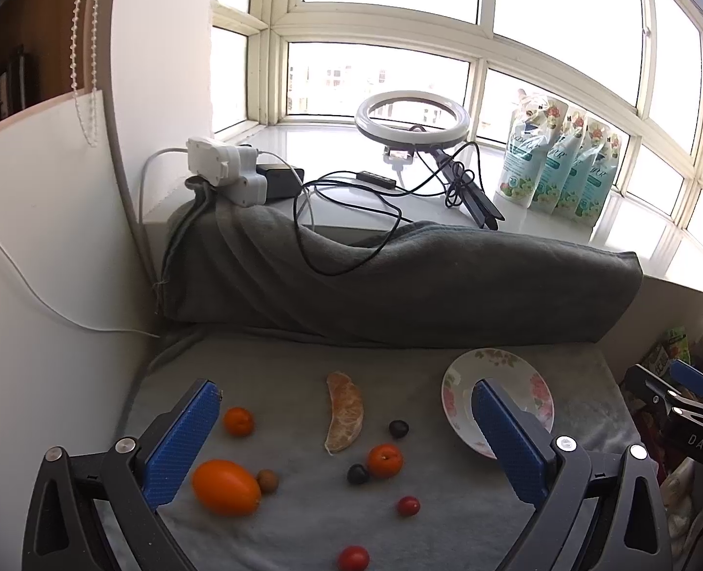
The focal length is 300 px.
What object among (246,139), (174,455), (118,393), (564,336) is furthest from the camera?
(246,139)

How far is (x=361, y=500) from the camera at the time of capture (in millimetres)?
272

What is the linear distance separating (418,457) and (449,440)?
0.048 meters

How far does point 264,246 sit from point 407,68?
3.044 feet

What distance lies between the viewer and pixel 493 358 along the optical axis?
1.330 feet

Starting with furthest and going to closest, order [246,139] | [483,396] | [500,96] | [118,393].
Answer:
[500,96]
[246,139]
[118,393]
[483,396]

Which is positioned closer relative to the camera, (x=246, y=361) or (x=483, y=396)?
(x=483, y=396)

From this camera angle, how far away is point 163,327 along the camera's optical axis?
42.6 centimetres

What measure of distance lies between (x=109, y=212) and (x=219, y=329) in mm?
254

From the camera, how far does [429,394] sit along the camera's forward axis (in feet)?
1.274

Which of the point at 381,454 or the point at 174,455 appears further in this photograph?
the point at 381,454

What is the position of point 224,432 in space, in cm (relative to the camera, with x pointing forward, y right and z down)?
(32.1, -16.0, 18.5)

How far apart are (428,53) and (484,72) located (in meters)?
0.206

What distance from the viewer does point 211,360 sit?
40.3cm

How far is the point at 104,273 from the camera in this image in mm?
303

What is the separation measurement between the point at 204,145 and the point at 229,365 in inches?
12.08

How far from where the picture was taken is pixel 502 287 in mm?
374

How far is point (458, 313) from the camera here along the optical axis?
0.402 m

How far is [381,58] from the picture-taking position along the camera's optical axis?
0.824 metres

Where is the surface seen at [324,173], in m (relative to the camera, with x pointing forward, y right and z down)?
(0.500, -0.048, -0.198)

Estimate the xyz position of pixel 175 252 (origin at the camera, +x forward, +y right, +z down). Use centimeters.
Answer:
(34.1, -22.9, -4.4)

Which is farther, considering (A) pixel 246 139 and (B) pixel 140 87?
(A) pixel 246 139

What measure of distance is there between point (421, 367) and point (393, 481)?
17.8 centimetres
